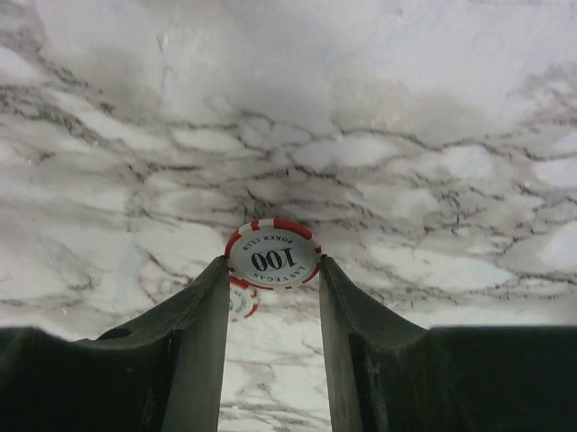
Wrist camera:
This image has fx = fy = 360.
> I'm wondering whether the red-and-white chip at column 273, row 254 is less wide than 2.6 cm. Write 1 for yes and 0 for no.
0
